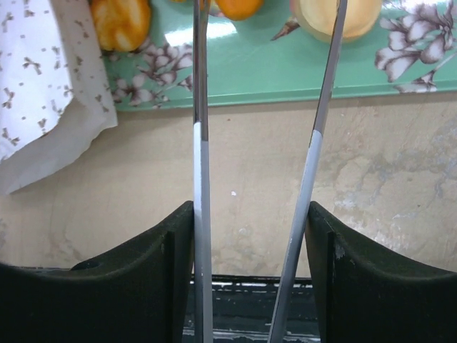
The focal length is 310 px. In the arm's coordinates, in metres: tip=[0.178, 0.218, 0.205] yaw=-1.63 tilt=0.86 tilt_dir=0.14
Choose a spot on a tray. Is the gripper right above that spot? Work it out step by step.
Tray: pixel (430, 50)
Where the gripper would land: (294, 180)
Gap right in the image ≈ 0.131 m
Gap up in the image ≈ 0.126 m
Image right, in the arm's axes = (cos(yaw), sin(yaw)) = (cos(-1.63), sin(-1.63)) = (-0.059, -0.998)
Image up, in the arm's axes = (-sin(yaw), cos(yaw)) = (0.998, -0.059)
Move = gap right · image right + gap up · image up = 0.131 · (-0.059, -0.998) + 0.126 · (0.998, -0.059) = (0.118, -0.138) m
Target = tip + move = (0.178, 0.218) + (0.118, -0.138) = (0.296, 0.080) m
Distance to move = √(0.118² + (-0.138)²) = 0.182 m
Lined up (within 0.02 m)? 0.182 ≥ 0.02, so no
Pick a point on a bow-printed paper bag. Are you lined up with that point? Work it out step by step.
Bow-printed paper bag: pixel (29, 100)
Where the gripper would land: (294, 180)
Gap right in the image ≈ -0.216 m
Gap up in the image ≈ 0.076 m
Image right, in the arm's axes = (cos(yaw), sin(yaw)) = (cos(-1.63), sin(-1.63)) = (-0.059, -0.998)
Image up, in the arm's axes = (-sin(yaw), cos(yaw)) = (0.998, -0.059)
Move = gap right · image right + gap up · image up = -0.216 · (-0.059, -0.998) + 0.076 · (0.998, -0.059) = (0.089, 0.211) m
Target = tip + move = (0.178, 0.218) + (0.089, 0.211) = (0.267, 0.429) m
Distance to move = √(0.089² + 0.211²) = 0.229 m
Lined up (within 0.02 m)? 0.229 ≥ 0.02, so no
